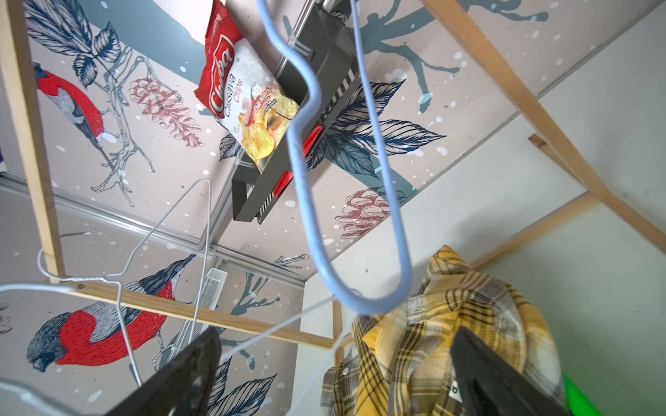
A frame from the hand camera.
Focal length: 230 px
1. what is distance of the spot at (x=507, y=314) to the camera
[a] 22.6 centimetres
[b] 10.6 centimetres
[a] 22.6 centimetres
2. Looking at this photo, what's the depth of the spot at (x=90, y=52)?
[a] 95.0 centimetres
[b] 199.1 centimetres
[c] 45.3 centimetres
[c] 45.3 centimetres
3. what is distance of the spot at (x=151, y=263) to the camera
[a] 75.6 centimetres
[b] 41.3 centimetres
[a] 75.6 centimetres
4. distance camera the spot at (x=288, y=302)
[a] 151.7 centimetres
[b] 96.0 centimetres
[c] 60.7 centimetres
[b] 96.0 centimetres
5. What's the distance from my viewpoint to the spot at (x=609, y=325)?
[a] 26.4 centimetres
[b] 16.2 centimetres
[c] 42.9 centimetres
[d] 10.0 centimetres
[a] 26.4 centimetres
